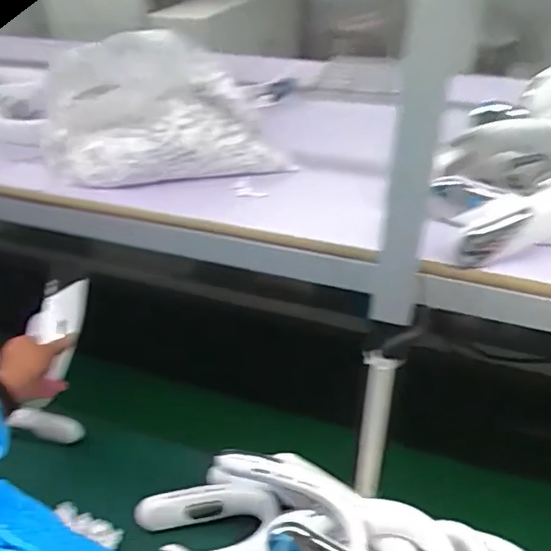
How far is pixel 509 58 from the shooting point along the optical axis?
174.2 centimetres

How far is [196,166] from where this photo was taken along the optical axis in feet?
2.117

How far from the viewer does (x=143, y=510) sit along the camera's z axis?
72.8 cm

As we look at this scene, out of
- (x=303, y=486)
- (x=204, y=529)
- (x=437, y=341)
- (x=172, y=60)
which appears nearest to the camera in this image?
(x=172, y=60)

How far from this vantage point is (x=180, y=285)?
3.595 feet

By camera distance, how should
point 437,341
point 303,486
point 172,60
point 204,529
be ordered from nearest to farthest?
1. point 172,60
2. point 303,486
3. point 204,529
4. point 437,341

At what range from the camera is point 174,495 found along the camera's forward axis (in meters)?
0.751

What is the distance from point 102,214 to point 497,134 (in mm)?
460

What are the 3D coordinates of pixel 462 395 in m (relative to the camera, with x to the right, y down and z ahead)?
(0.433, 0.278, 1.255)

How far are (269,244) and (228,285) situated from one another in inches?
19.80

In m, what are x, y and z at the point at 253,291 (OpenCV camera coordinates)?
(-0.045, 0.032, 1.081)

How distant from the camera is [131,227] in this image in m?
0.620

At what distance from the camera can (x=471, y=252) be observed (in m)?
0.554

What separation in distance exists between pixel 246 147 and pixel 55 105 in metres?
0.233

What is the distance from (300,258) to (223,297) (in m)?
0.538

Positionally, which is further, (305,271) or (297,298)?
(297,298)

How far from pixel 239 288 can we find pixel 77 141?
52.6cm

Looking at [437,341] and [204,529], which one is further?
[437,341]

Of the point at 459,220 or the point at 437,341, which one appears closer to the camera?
the point at 459,220

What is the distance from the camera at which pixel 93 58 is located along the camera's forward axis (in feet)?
1.918

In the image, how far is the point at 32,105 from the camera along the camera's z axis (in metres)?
0.681

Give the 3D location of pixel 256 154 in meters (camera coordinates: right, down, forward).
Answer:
(-0.023, -0.148, 0.662)

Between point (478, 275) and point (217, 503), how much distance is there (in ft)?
1.553
